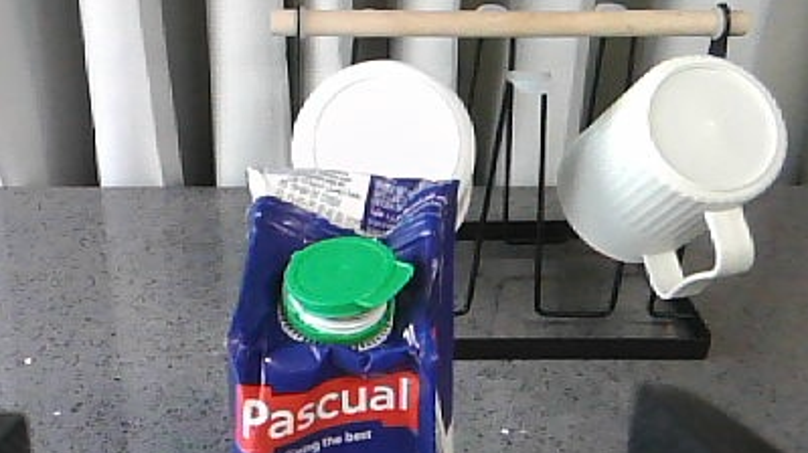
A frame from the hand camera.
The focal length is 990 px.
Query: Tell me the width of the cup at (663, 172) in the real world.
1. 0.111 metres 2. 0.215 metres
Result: 1
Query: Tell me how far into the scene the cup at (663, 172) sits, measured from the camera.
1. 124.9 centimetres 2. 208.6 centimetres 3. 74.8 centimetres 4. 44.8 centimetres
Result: 4
